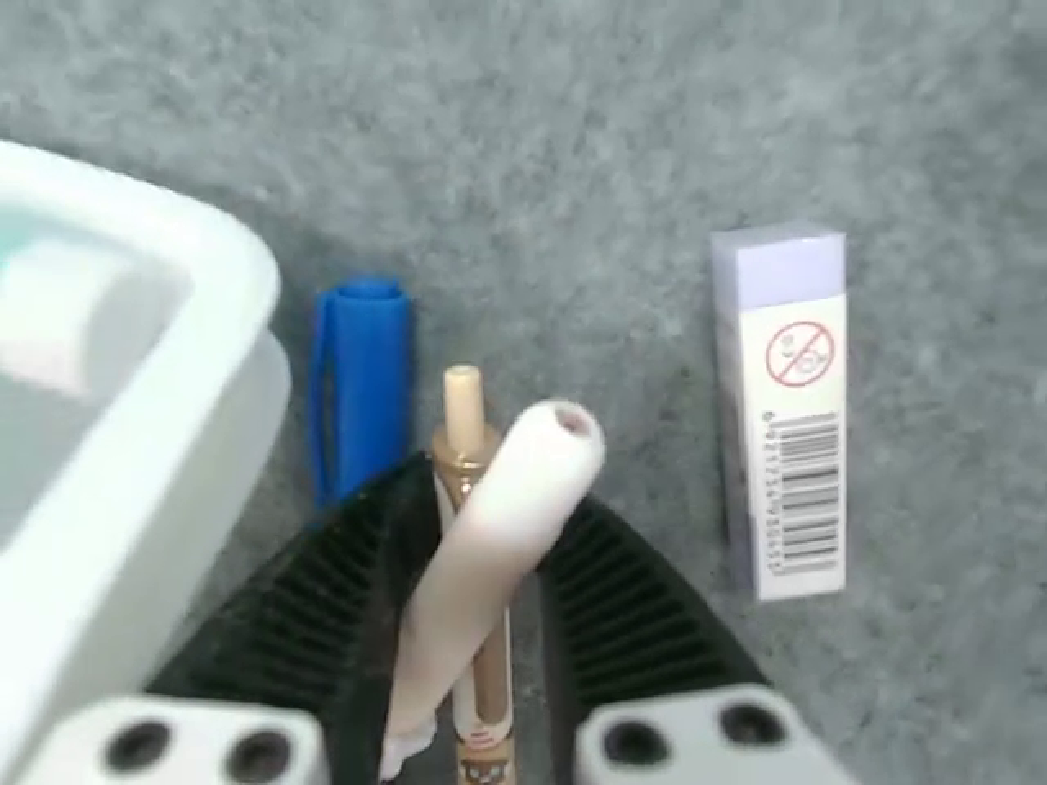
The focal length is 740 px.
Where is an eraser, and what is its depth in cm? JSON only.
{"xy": [784, 411], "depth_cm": 11.1}
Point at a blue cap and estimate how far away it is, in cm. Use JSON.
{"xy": [362, 385], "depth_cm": 11.7}
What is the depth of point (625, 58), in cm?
10.2
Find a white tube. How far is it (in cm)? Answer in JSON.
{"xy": [509, 524], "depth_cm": 10.0}
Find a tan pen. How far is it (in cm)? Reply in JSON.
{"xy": [462, 417], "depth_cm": 11.7}
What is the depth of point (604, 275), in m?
0.112
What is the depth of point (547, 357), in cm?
11.7
